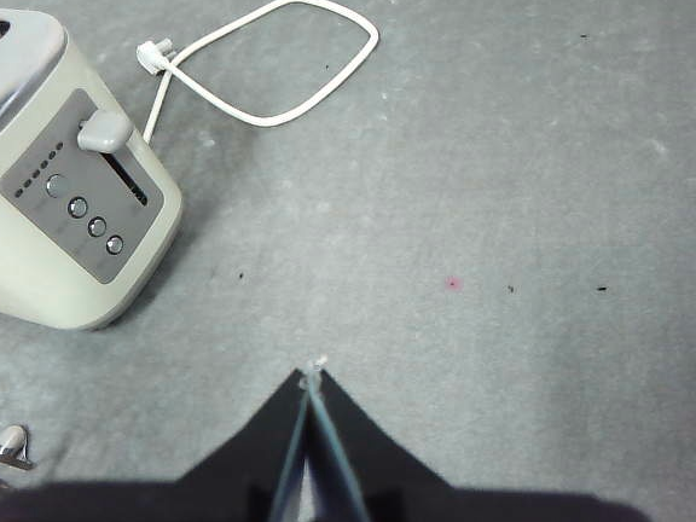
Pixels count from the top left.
Determine how far the end effector tips are from the button seen at 98,224. Tell me briefly.
About 28 cm.
How far is the toaster from where the fingertips are? Tell me briefly.
approx 26 cm
